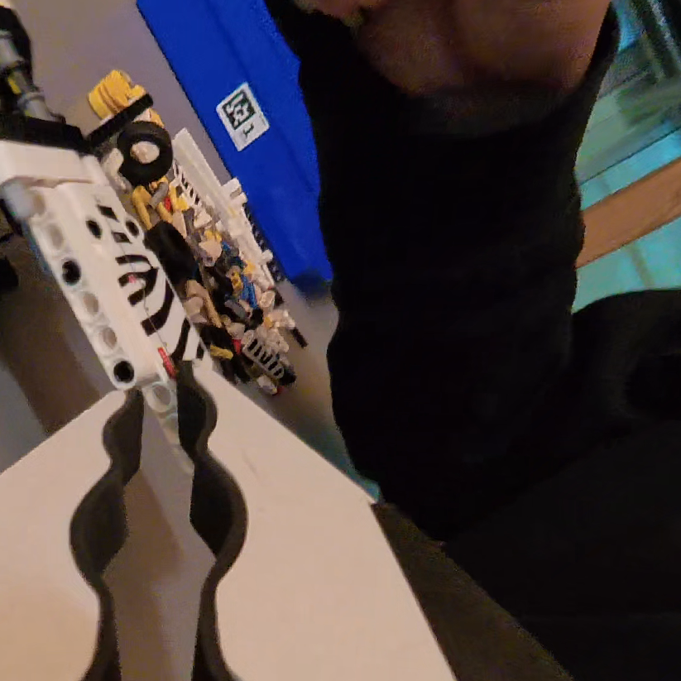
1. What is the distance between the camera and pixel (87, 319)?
About 13.1 centimetres.
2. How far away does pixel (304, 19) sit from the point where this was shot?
It's roughly 23.9 centimetres from the lens.
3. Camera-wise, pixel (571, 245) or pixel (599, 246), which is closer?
Pixel (571, 245), I think.
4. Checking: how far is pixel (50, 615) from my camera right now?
Roughly 6.8 centimetres from the viewpoint.
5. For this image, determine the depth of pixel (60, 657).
I'd estimate 6.3 centimetres.
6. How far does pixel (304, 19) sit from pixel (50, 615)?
21.7 centimetres
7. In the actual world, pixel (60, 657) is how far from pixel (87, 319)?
Close to 8.1 centimetres.
